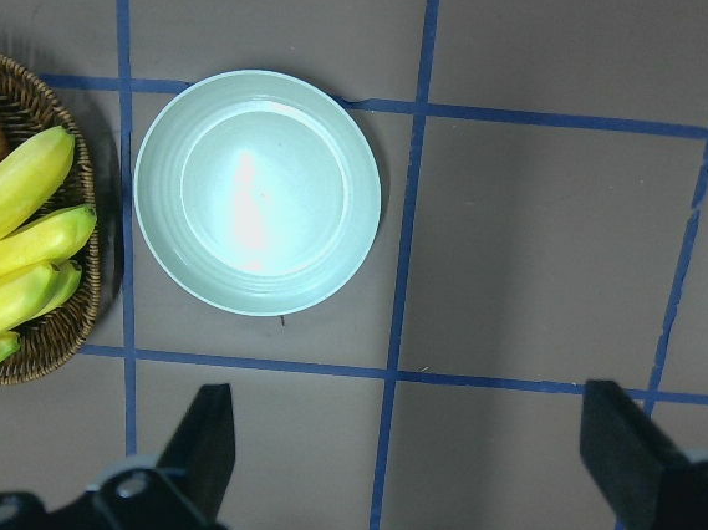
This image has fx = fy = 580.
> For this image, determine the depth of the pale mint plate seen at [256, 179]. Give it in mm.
That's 477 mm.
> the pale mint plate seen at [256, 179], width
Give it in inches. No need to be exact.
About 8 in across.
